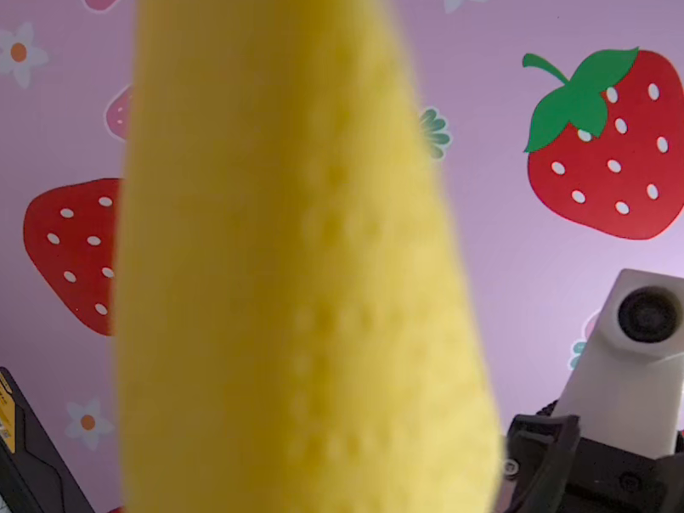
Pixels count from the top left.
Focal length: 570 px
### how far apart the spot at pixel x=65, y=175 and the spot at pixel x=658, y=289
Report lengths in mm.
roughly 598 mm

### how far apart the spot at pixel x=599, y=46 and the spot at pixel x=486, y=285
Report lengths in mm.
roughly 244 mm

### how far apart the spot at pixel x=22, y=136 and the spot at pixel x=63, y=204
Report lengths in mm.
roughly 83 mm

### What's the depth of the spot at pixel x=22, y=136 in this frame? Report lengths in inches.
About 25.2 in from the camera.

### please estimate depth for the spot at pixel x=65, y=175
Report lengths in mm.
Depth: 644 mm.

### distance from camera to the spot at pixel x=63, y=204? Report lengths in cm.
It's roughly 64.4 cm from the lens.

